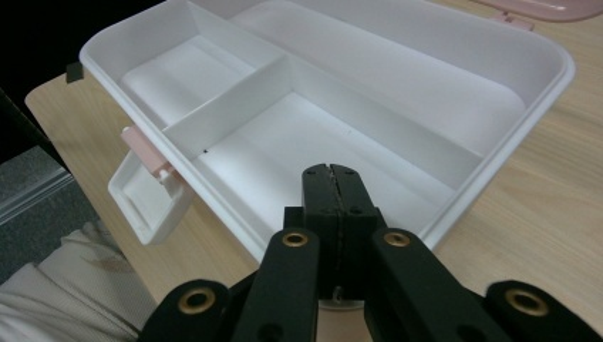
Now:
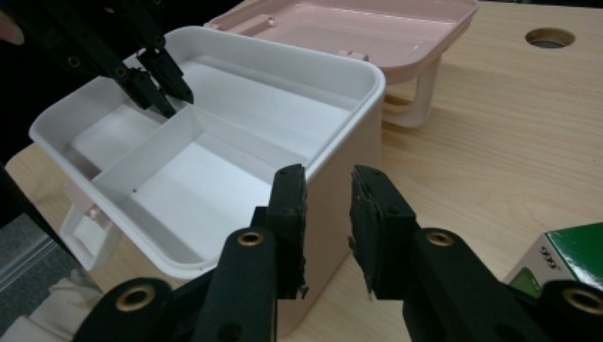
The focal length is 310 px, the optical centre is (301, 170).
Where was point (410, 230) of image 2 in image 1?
on the gripper
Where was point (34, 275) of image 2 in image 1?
[38, 212]
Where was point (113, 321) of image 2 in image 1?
on the gripper
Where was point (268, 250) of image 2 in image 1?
on the gripper
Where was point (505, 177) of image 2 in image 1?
out of view
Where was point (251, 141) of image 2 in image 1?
[362, 116]
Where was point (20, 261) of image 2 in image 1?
[25, 196]
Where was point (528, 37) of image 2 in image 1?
out of view
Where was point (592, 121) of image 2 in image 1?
out of view
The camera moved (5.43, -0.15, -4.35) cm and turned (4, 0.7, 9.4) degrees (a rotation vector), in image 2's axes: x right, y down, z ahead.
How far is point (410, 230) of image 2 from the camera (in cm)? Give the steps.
In image 1: it moves with the camera, so can't triangulate
Depth by eye ~ 7.3 cm
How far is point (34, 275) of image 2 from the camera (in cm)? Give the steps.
In image 1: (38, 212)
Lens distortion: small
With the camera's turn undone = (38, 212) rotated by (-4, -0.7, -9.4) degrees = (39, 279)
Parallax in x = 39 - 34 = 5 px, too small to triangulate
Depth by eye ~ 108.1 cm
